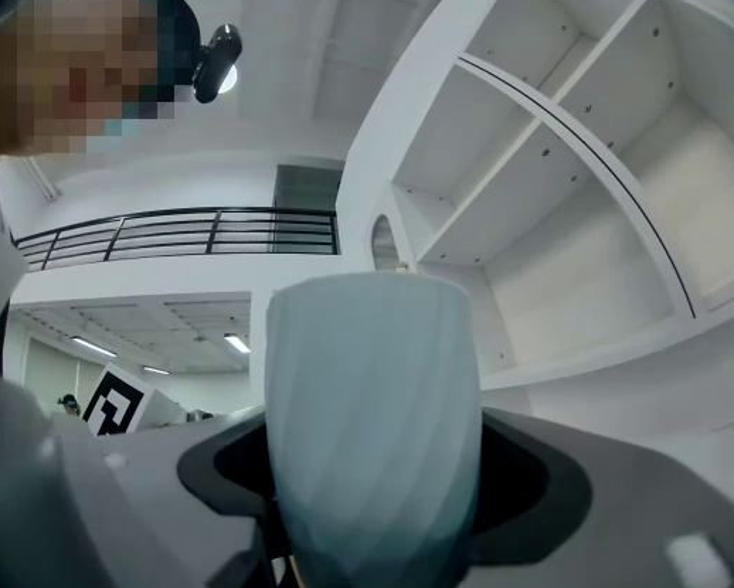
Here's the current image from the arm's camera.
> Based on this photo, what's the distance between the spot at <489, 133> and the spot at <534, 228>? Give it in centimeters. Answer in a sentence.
A straight line from the spot at <489, 133> to the spot at <534, 228> would be 31.7 centimeters long.
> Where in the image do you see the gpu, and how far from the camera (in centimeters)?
I'd need a view that shows the gpu, and this one doesn't.
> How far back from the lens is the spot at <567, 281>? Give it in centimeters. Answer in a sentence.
The estimated depth of the spot at <567, 281> from the camera is 35.8 centimeters.
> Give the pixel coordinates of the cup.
<371, 441>
